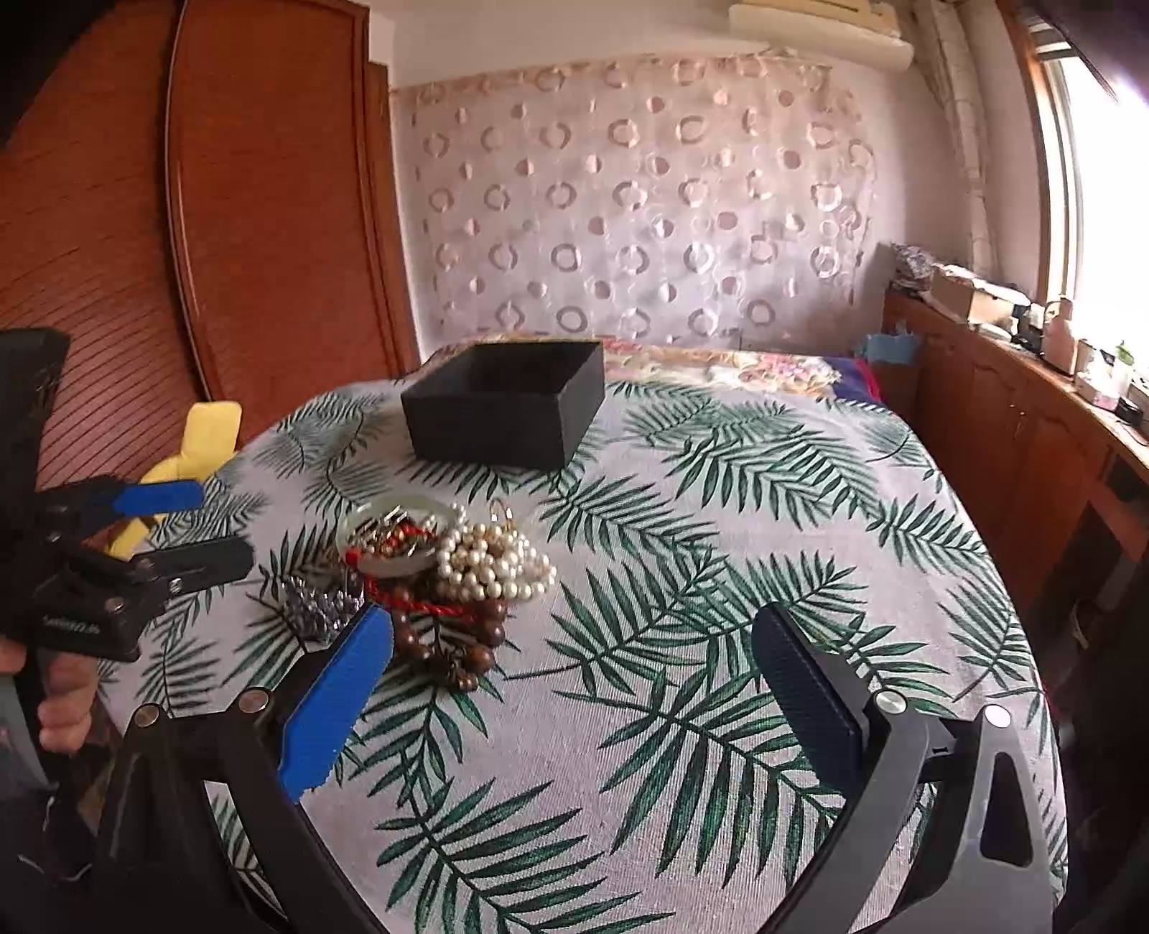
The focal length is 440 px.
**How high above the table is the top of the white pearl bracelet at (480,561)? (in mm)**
Its top is 23 millimetres up.

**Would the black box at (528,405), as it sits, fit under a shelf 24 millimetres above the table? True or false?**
False

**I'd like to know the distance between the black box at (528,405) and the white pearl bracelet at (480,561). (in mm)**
Best guess: 116 millimetres.

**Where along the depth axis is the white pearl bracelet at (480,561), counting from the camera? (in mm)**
About 209 millimetres from the camera.

